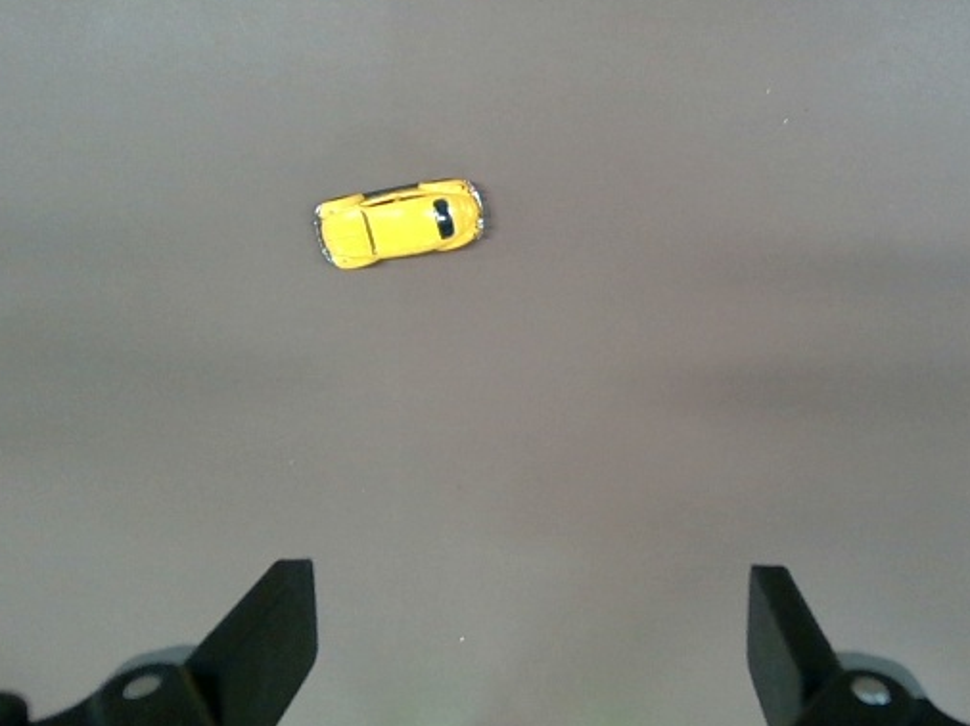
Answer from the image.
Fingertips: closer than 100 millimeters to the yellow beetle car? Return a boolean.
false

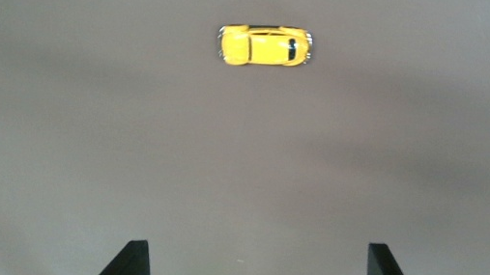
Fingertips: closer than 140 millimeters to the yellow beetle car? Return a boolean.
false

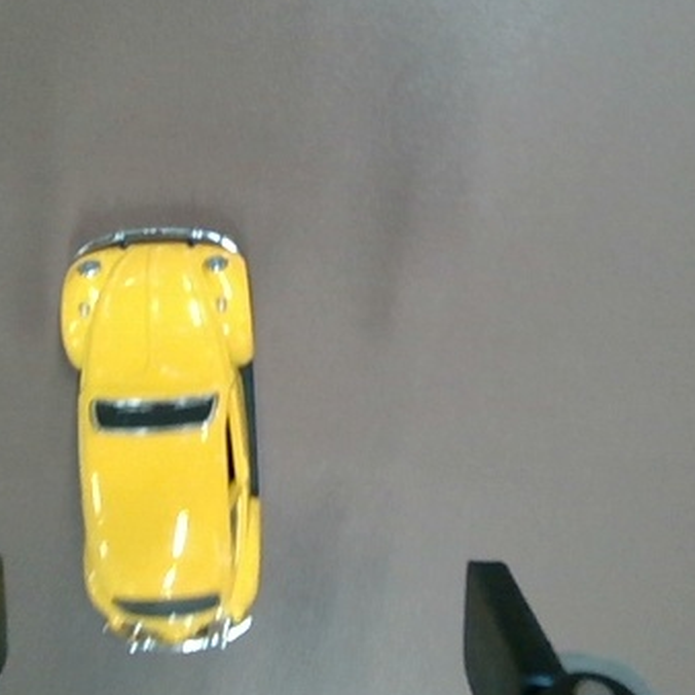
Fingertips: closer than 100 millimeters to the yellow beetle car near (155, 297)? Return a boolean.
true

